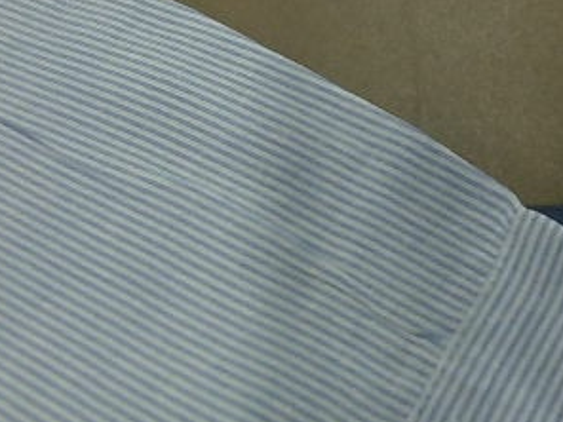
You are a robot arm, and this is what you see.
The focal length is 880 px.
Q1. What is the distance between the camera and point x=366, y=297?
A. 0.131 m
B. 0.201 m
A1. B.

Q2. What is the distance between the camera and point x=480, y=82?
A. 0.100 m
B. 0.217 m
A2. B.

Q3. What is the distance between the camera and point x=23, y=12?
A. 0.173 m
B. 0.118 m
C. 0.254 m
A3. C.

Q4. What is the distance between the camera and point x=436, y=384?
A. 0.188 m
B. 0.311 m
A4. A.

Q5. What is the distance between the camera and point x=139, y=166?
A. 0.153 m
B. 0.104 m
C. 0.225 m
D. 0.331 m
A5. C.

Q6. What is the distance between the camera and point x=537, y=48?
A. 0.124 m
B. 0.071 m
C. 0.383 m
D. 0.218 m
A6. D.

